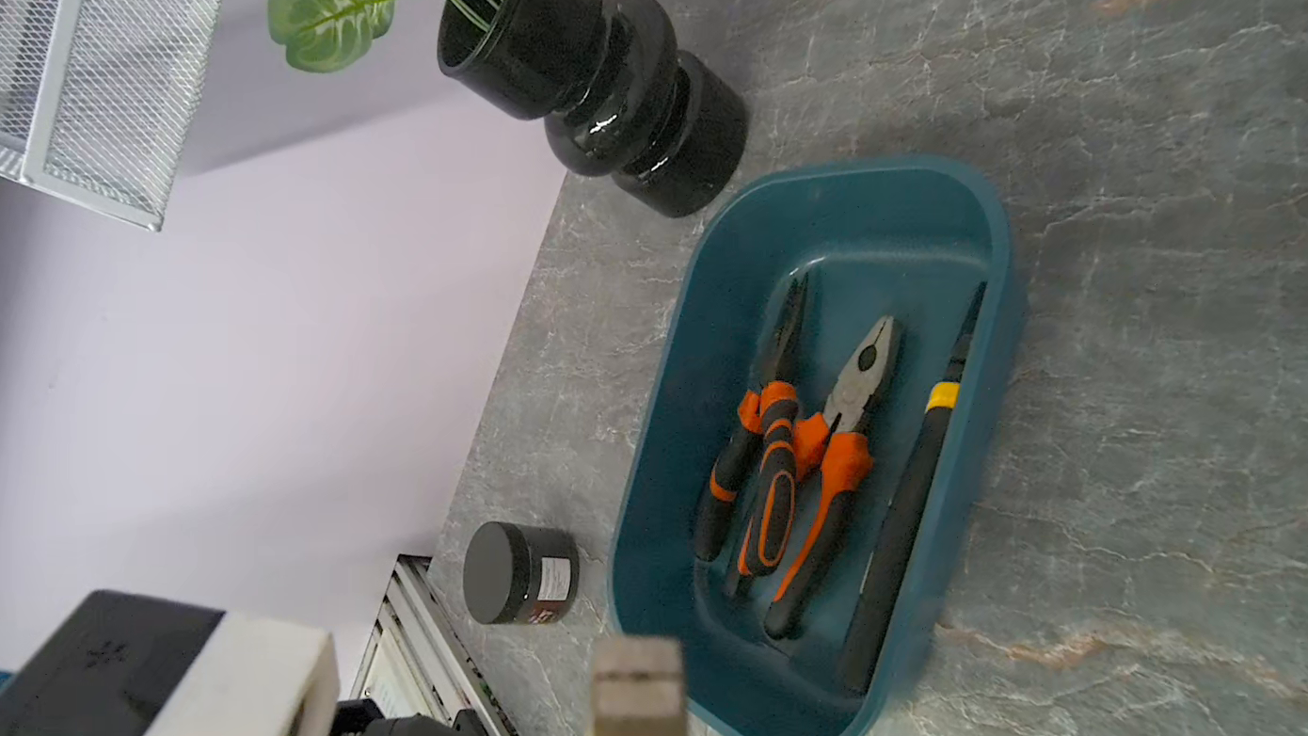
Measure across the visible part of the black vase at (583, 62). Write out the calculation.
Actual size ≈ 17.0 cm
Opposite edges: (503, 1), (730, 174)
Apparent size = √((730 - 503)² + (174 - 1)²) = 285 px
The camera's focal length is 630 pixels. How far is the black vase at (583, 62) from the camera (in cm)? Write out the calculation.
Depth = focal length × actual size / apparent size = 630 × 17.0 / 285 = 37.6 cm
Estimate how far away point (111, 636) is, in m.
0.115
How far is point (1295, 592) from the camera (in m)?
0.205
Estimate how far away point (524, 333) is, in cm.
58.4
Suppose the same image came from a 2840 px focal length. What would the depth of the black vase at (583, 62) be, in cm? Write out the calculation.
Depth = focal length × actual size / apparent size = 2840 × 17.0 / 285 = 169.4 cm
